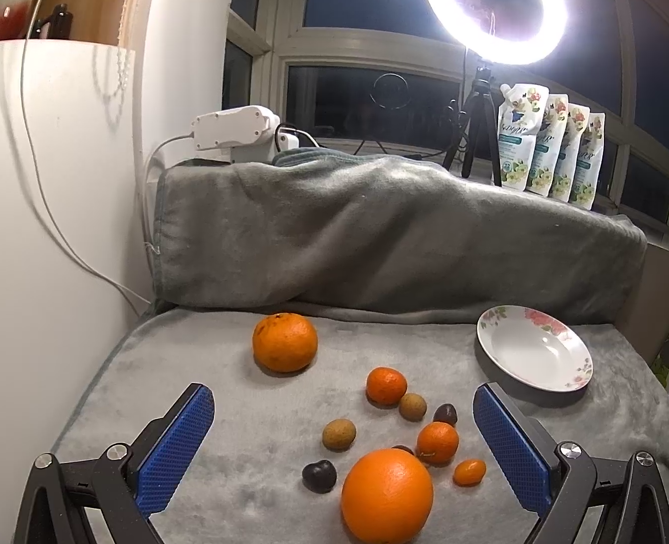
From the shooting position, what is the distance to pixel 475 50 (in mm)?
347

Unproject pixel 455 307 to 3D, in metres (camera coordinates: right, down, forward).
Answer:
(0.174, 0.050, 0.418)

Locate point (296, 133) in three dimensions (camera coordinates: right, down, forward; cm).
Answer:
(-5.2, -19.0, 39.0)

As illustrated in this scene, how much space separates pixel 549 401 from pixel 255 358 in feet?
1.130

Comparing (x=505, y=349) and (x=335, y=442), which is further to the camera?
(x=505, y=349)

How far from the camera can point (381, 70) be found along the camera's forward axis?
37.17 inches

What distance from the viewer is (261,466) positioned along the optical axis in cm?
21.0

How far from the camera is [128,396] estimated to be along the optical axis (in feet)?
0.828

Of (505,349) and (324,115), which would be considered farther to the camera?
(324,115)

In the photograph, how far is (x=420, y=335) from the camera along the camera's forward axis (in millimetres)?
382

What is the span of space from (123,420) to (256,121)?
1.200 ft

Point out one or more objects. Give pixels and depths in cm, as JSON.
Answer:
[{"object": "dark purple-brown fruit", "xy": [318, 475], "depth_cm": 19.5}, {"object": "small oval kumquat", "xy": [470, 472], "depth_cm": 18.8}, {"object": "grey fleece blanket", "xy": [229, 539], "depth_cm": 14.7}, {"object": "round tan longan", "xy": [338, 434], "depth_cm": 22.8}]

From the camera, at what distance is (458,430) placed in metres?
0.245

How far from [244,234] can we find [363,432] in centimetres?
27.1

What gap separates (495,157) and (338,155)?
252 mm

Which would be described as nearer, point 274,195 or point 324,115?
point 274,195

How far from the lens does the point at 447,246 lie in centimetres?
36.8

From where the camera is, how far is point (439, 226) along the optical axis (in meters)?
0.363
